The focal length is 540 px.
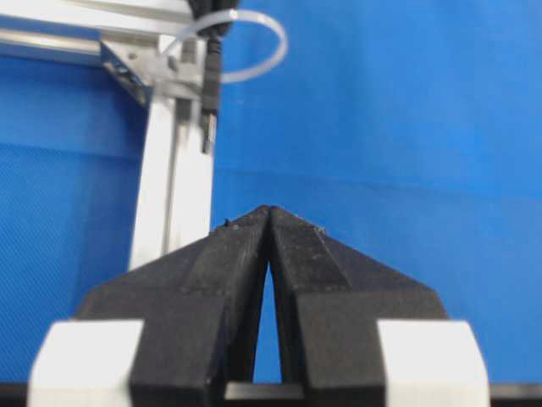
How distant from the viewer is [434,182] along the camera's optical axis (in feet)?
0.958

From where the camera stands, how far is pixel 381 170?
0.288 metres

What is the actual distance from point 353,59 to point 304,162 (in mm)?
90

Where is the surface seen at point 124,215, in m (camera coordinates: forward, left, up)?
(0.243, 0.062, -0.007)

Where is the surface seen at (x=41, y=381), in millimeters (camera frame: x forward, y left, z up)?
(60, 25, -21)

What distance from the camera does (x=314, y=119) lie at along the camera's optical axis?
0.979ft

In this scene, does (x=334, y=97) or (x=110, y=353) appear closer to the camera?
(x=110, y=353)

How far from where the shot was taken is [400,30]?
356mm

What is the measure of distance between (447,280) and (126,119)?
178mm

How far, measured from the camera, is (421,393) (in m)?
0.061

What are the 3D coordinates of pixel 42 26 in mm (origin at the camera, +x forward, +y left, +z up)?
(264, 107, 85)

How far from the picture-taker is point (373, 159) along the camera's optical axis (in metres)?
0.291

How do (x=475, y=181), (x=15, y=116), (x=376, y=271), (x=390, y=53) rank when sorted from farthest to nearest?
(x=390, y=53)
(x=475, y=181)
(x=15, y=116)
(x=376, y=271)

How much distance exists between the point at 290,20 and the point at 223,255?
270 mm

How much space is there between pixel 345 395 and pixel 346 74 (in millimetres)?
282

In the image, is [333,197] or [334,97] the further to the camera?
[334,97]

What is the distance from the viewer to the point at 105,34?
0.268 meters

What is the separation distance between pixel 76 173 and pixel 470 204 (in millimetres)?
202

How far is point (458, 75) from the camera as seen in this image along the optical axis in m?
0.344

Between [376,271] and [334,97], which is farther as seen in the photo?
[334,97]

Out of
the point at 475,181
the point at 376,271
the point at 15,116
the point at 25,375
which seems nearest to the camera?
the point at 376,271

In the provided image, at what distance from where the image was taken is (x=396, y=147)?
0.983 feet

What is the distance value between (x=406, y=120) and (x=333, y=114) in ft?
0.148
